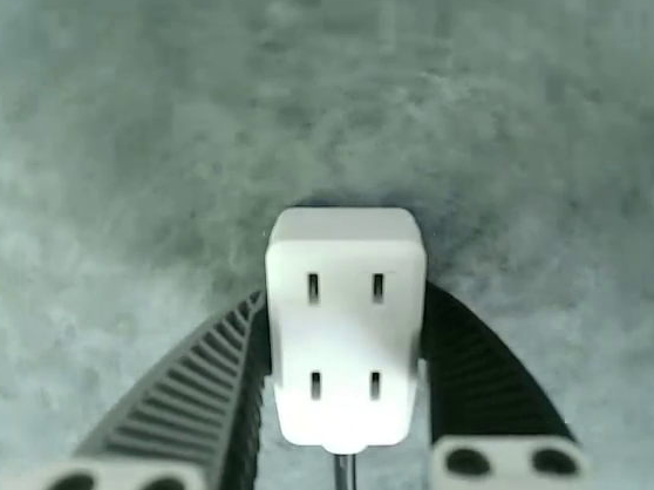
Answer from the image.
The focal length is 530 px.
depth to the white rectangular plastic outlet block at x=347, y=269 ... 10 centimeters
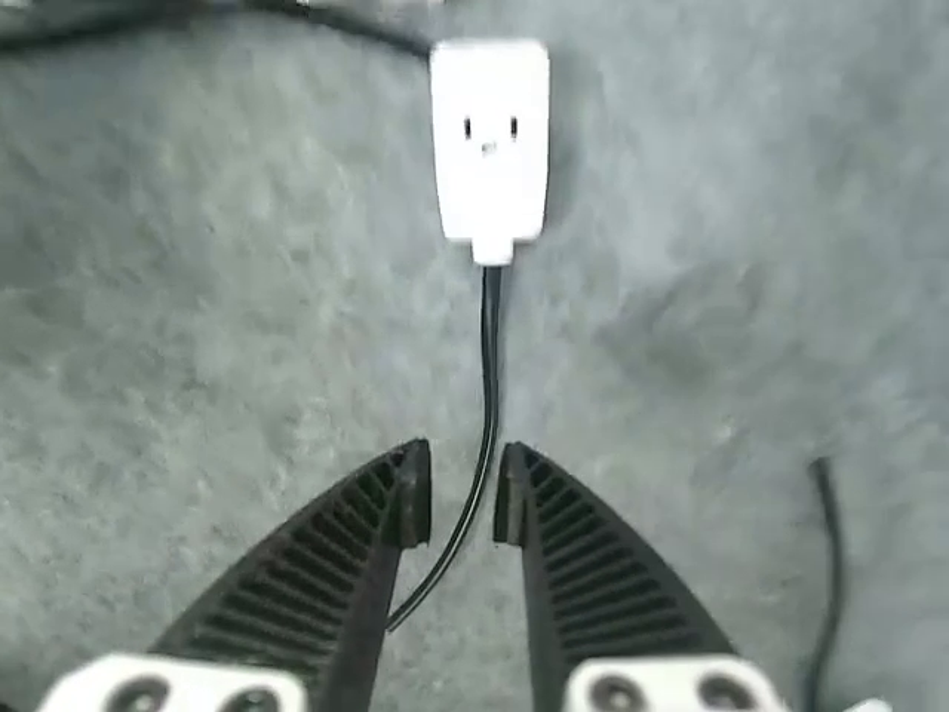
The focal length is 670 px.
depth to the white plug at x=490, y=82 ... 17 centimeters
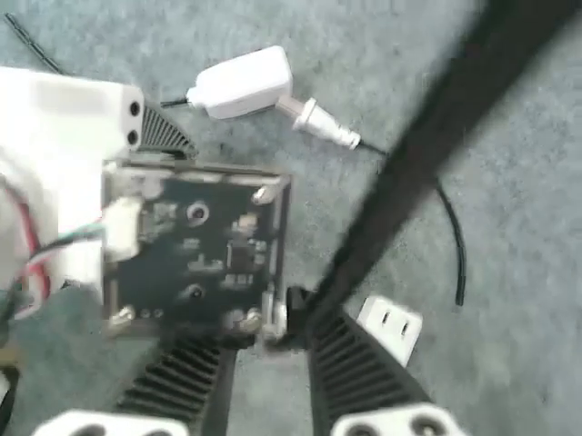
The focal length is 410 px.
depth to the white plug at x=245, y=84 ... 22 centimeters
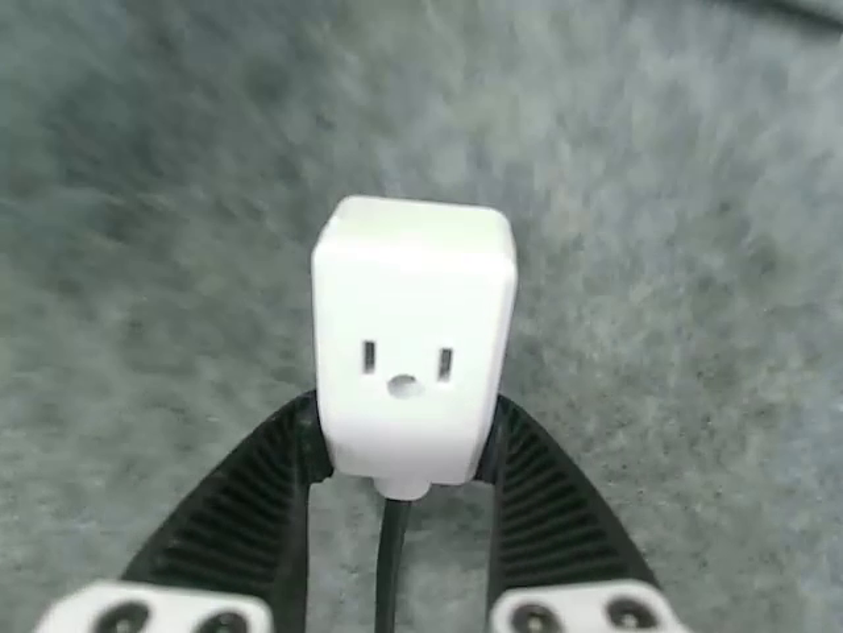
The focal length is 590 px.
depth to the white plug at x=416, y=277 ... 9 centimeters
